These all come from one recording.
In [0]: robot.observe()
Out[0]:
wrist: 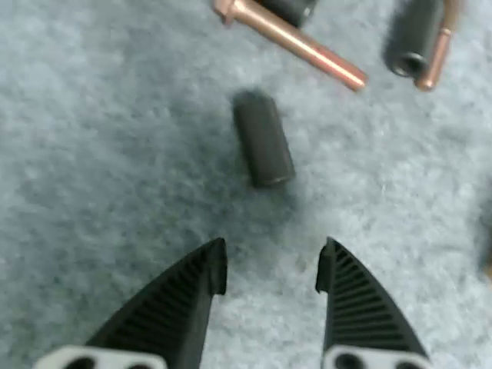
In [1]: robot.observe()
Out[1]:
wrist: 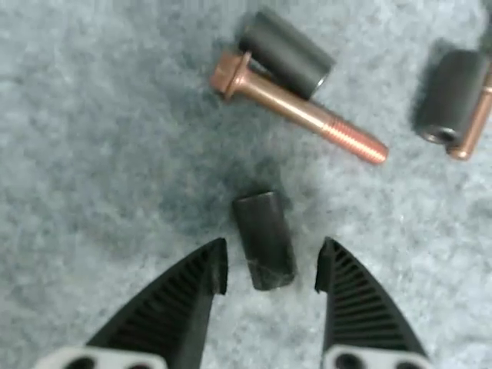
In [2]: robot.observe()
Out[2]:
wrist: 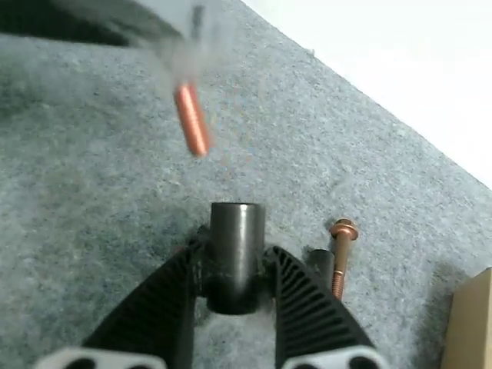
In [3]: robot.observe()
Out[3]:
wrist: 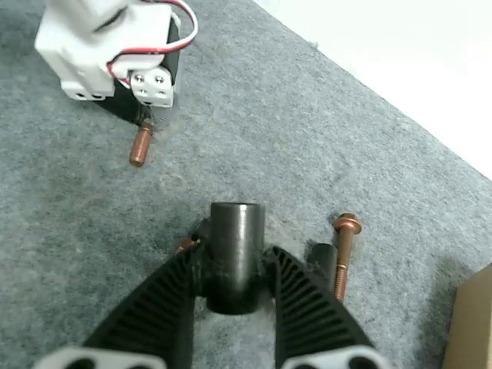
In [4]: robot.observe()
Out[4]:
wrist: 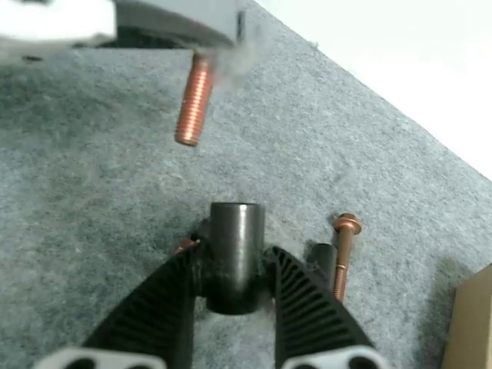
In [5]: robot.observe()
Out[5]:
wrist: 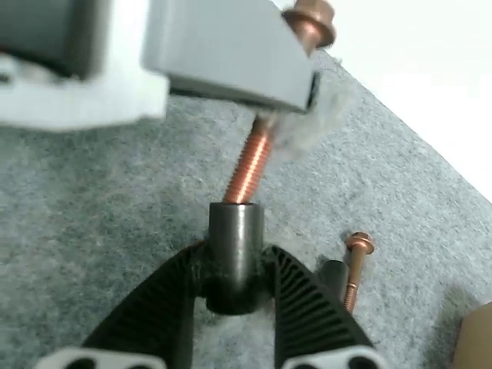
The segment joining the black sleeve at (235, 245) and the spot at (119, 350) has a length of 4.2 centimetres.
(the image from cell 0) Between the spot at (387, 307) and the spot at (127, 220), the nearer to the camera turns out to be the spot at (387, 307).
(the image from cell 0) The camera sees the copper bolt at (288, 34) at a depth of 14.6 centimetres.
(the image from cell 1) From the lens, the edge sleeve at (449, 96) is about 13.1 centimetres away.
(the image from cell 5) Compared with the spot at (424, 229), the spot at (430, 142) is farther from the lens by 10.8 centimetres.
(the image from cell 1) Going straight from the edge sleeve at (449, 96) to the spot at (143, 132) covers 11.5 centimetres.
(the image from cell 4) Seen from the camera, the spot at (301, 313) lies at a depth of 9.1 centimetres.
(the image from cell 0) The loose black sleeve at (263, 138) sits 13.5 centimetres from the camera.
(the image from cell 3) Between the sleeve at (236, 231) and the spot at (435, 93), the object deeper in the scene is the spot at (435, 93).
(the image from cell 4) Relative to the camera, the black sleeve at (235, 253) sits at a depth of 11.6 centimetres.
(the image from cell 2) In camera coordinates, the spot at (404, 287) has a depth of 25.5 centimetres.
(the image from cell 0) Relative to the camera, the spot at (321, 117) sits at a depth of 15.2 centimetres.
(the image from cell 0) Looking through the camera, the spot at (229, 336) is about 13.1 centimetres away.
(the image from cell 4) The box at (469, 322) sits 22.2 centimetres from the camera.
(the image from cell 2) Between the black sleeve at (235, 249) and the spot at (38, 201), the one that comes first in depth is the black sleeve at (235, 249).
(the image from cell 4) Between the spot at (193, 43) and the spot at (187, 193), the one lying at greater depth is the spot at (187, 193).
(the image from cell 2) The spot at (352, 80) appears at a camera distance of 44.4 centimetres.
